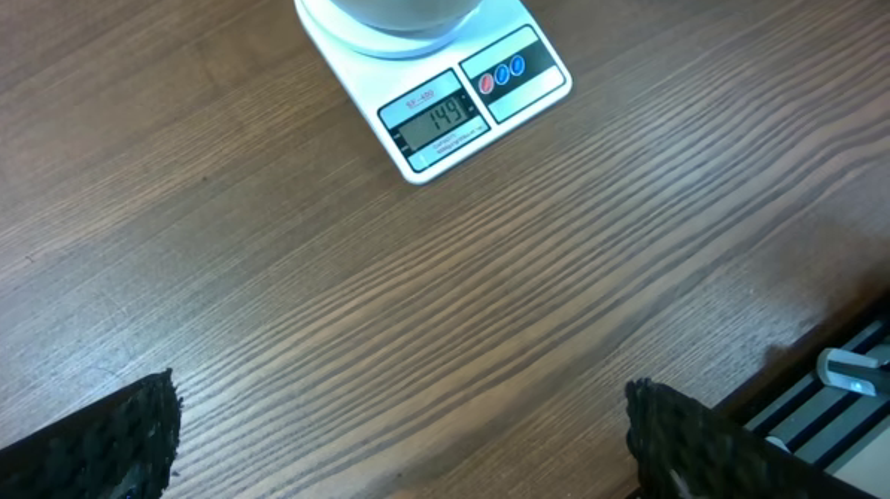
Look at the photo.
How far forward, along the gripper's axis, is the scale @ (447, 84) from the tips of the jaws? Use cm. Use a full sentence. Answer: Looking down the gripper's axis, the fingertips are behind the scale @ (447, 84) by 30 cm.
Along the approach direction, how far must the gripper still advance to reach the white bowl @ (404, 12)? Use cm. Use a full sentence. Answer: Along the gripper's pointing direction, the white bowl @ (404, 12) lies ahead of the fingertips by 25 cm.
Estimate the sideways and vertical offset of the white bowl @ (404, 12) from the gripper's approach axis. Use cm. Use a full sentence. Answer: The gripper should go 1 cm to the left and 6 cm up.
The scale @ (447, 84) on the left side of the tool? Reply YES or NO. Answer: NO
